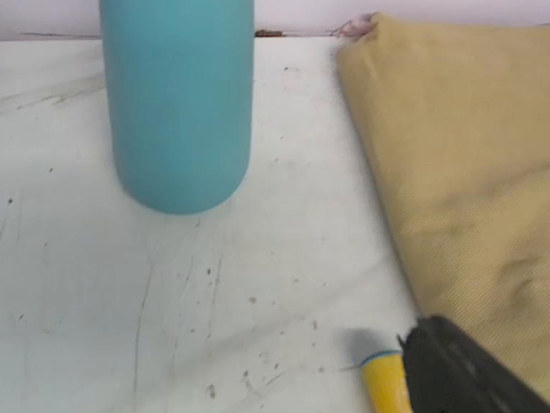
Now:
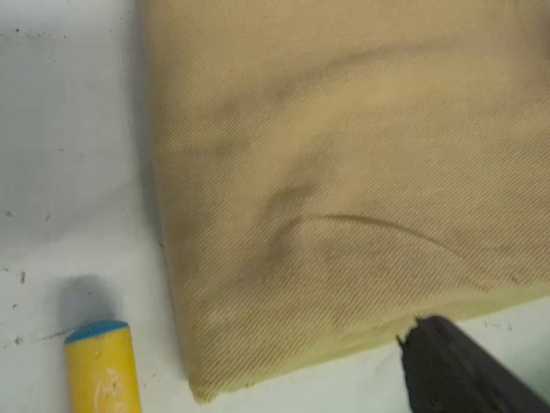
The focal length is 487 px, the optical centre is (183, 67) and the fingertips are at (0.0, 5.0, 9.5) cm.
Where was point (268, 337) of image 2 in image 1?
[528, 359]
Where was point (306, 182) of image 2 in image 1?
[529, 256]
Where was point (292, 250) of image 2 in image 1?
[531, 299]
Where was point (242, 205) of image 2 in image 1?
[480, 269]
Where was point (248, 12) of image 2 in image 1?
[449, 137]
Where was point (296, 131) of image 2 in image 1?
[511, 219]
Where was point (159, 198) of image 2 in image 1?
[408, 271]
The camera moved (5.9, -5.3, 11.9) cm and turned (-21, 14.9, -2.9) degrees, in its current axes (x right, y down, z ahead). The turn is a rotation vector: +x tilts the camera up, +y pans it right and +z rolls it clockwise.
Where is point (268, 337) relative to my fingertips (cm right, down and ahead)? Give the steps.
In image 1: (528, 359)
Lens distortion: small
Without the rotation = (528, 359) rotated by (21, -14.9, 2.9) degrees = (328, 142)
Parallax in y = 142 - 337 = -195 px
Pixels from centre = 142 - 67 = 75 px
Depth = (focal length × move down - pixels from centre × move ahead) / parallax = (487 × (-5.3) - 75 × 11.9) / (-195) = (-2581.1 - 892.5) / (-195) = -3473.6 / (-195) = 17.8 cm
Right of the camera ≈ 3.1 cm
Down from the camera ≈ 9.3 cm
From the fingertips = (right, down, depth) - fingertips = (3.1, 9.3, 17.8) - (0.0, 5.0, 9.5) = (3.1, 4.3, 8.3) cm
Between the fingers? no
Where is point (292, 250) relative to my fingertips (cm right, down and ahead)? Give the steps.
In image 1: (531, 299)
Lens distortion: small
Without the rotation = (531, 299) rotated by (21, -14.9, 2.9) degrees = (339, 100)
Parallax in y = 100 - 250 = -150 px
Pixels from centre = 100 - 67 = 33 px
Depth = (focal length × move down - pixels from centre × move ahead) / parallax = (487 × (-5.3) - 33 × 11.9) / (-150) = (-2581.1 - 392.7) / (-150) = -2973.8 / (-150) = 19.8 cm
Right of the camera ≈ 4.5 cm
Down from the camera ≈ 7.0 cm
From the fingertips = (right, down, depth) - fingertips = (4.5, 7.0, 19.8) - (0.0, 5.0, 9.5) = (4.5, 2.0, 10.3) cm
Between the fingers? no
